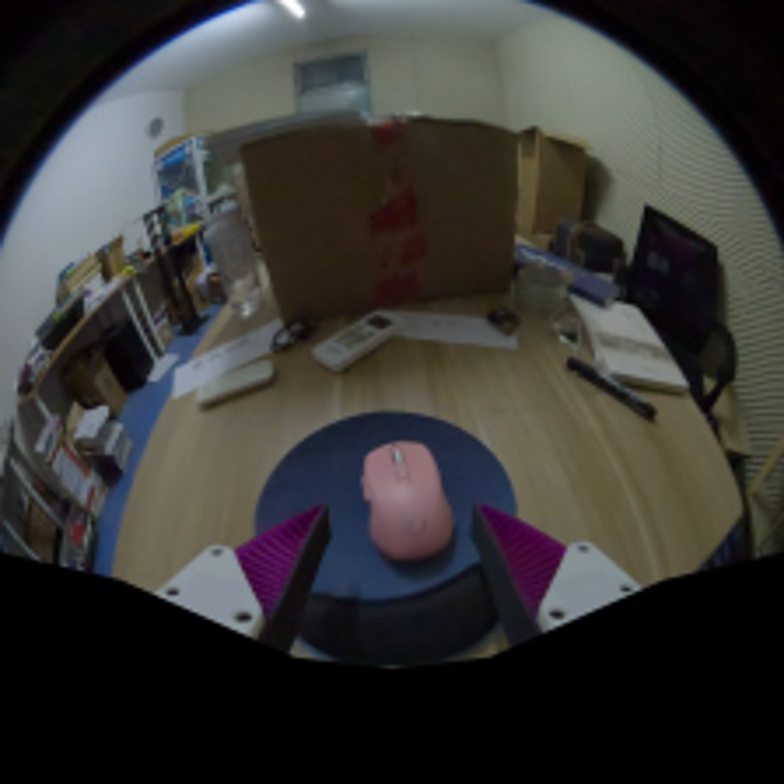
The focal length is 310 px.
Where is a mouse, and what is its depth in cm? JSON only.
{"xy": [411, 519], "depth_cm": 20.1}
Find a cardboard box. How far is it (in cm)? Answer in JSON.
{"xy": [348, 218], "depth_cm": 38.2}
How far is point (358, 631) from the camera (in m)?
0.165
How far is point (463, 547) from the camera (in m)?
0.213
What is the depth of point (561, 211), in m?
1.642
